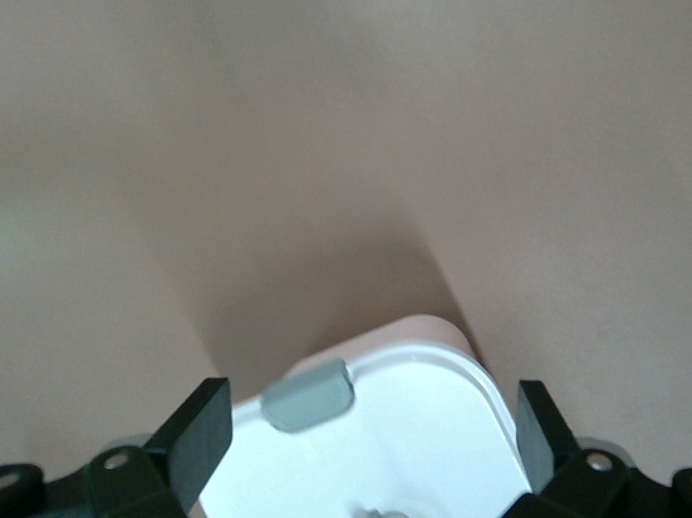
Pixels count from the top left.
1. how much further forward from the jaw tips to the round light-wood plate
I'd need a view that shows the round light-wood plate, and this one doesn't.
2. Find a clip. Give the pixel, then the depth in m.
[308, 393], 0.323 m
